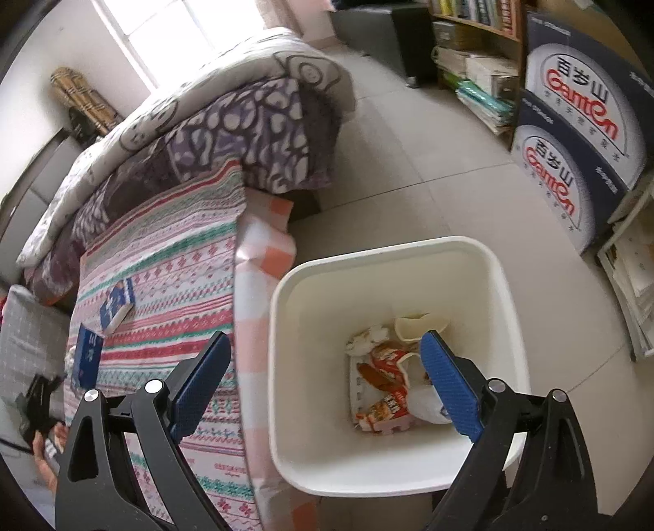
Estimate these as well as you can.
the surface at (352, 128) camera distance ... 791 millimeters
Distance (the surface at (199, 233), the surface at (118, 256)) ... 267 millimeters
the surface at (334, 401) z-depth ... 363 millimeters
d_depth(the surface at (432, 128), the surface at (199, 233)) ... 370 millimeters
the surface at (491, 411) distance to camera ... 57 millimeters
the surface at (367, 54) depth from viewpoint ... 1222 millimeters
